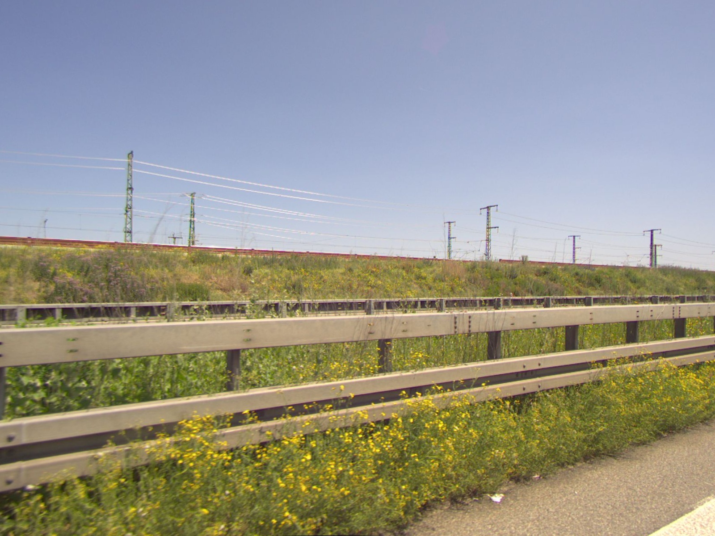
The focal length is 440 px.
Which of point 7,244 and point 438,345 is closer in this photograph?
point 438,345

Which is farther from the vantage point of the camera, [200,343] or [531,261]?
[531,261]

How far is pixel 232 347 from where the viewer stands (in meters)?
2.78

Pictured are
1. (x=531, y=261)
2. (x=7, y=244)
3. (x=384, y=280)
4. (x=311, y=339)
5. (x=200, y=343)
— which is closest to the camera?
(x=200, y=343)

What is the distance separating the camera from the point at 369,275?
3323 cm

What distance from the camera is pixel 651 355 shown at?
16.5 feet

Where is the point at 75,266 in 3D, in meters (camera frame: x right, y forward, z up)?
(-15.34, 23.13, 0.06)

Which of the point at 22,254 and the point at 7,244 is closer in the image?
the point at 22,254

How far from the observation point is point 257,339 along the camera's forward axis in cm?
288

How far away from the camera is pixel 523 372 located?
4154mm

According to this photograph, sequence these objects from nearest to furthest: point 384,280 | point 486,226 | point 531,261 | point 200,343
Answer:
point 200,343
point 384,280
point 531,261
point 486,226

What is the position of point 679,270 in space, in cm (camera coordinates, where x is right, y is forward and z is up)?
(4604, 6586, -32)

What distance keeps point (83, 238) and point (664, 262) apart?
7336 cm

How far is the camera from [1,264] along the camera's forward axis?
2165 cm

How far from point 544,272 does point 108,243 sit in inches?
1562

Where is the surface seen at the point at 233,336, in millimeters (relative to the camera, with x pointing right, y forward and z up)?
(-805, 2811, -425)

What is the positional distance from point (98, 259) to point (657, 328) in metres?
25.5

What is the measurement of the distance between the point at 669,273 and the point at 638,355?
6952cm

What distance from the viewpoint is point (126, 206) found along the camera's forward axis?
4075 centimetres

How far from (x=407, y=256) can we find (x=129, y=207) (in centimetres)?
2681

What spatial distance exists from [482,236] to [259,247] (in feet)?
141

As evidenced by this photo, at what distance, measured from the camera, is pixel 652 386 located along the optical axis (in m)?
4.55

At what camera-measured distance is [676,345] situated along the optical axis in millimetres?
5786
